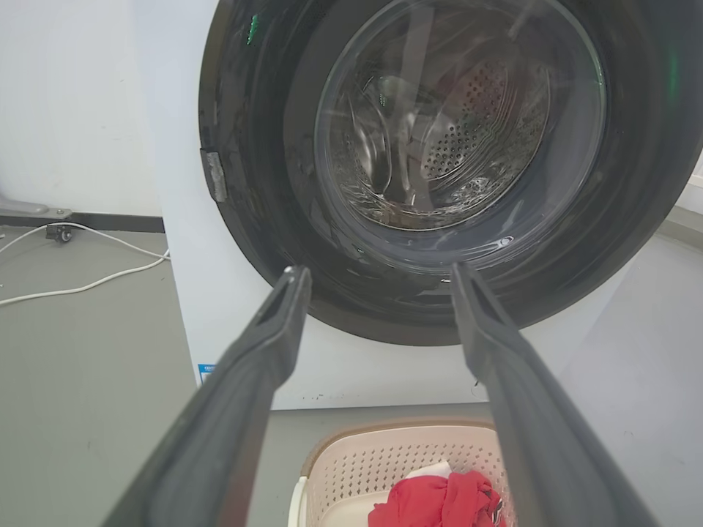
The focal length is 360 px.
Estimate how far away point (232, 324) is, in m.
0.47
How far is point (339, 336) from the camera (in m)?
0.51
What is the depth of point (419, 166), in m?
0.46
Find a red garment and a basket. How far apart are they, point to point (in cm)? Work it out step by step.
Red garment: at (430, 500), depth ≈ 46.3 cm
Basket: at (362, 460), depth ≈ 48.3 cm
Difference across the image ≈ 10.0 cm
Depth difference = 48.3 − 46.3 = 2.0 cm
Straight-line distance = √(difference across the image² + depth difference²) = √(10.0² + 2.0²) = 10.2 cm
